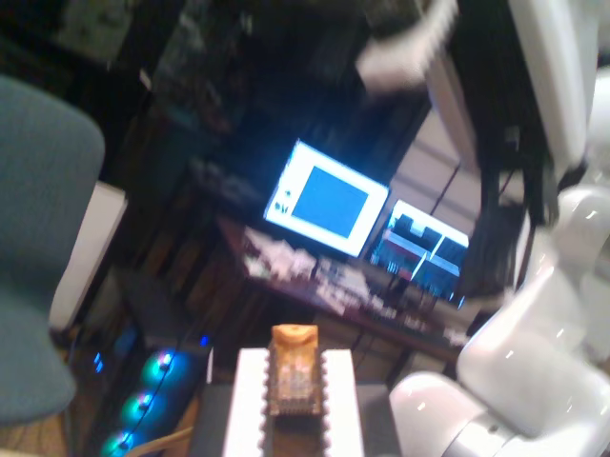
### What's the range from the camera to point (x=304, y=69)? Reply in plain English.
The depth of point (x=304, y=69) is 3.04 m.

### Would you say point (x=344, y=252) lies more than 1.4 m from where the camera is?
yes

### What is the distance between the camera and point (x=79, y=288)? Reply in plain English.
The camera sees point (x=79, y=288) at a depth of 2.43 m.

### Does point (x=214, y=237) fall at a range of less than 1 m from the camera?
no

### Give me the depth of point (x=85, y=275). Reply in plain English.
Looking through the camera, point (x=85, y=275) is about 2.42 m away.

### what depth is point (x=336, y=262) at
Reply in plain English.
From where the picture was taken, point (x=336, y=262) is about 2.60 m away.

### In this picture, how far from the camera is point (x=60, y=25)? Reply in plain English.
The camera is separated from point (x=60, y=25) by 2.60 m.

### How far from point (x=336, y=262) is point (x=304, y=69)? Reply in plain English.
The vector from point (x=304, y=69) to point (x=336, y=262) has a length of 1.09 m.

